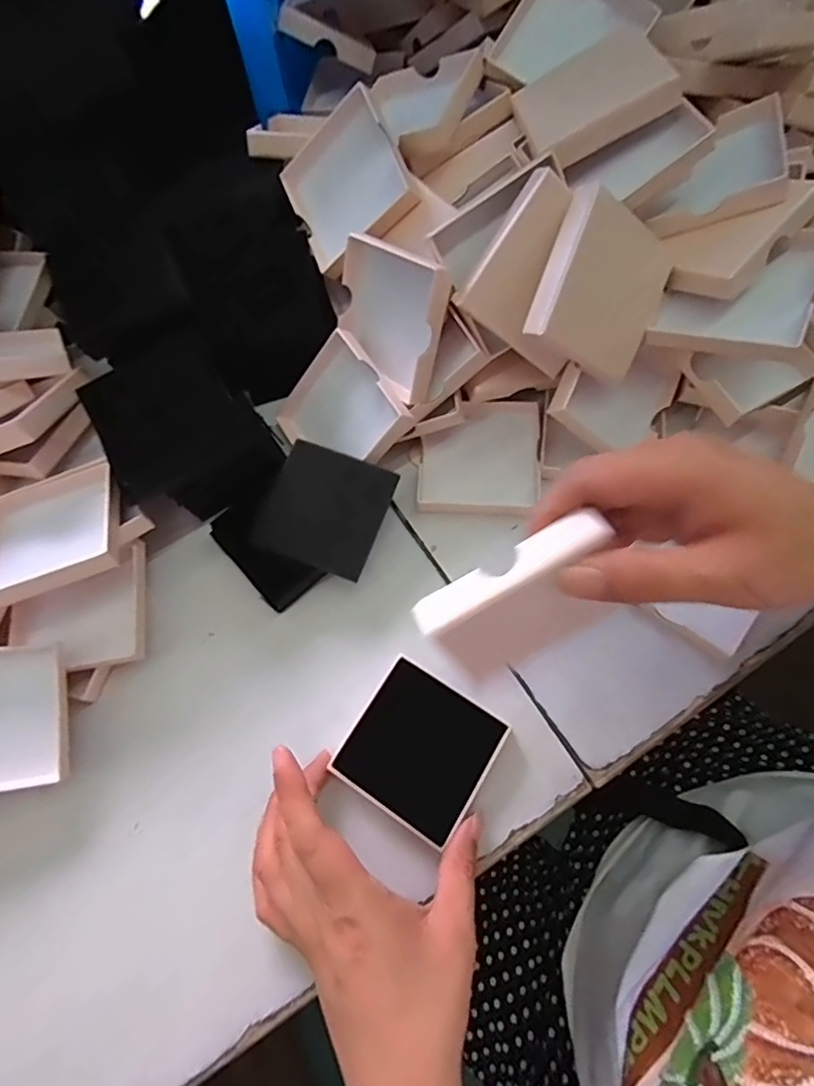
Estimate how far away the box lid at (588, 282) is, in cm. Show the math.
Opposite edges: (629, 211), (569, 360)
True size ~ 9.0 cm
Size in the image = sqrt((629 - 569)**2 + (360 - 211)**2) = 161 px
Focal length ~ 560 px
Distance from the camera = focal length * true size / size in the image = 560 * 9.0 / 161 = 31.3 cm
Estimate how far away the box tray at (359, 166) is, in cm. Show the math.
Opposite edges: (360, 84), (323, 273)
True size ~ 12.5 cm
Size in the image = sqrt((360 - 323)**2 + (273 - 84)**2) = 193 px
Distance from the camera = focal length * true size / size in the image = 560 * 12.5 / 193 = 36.3 cm
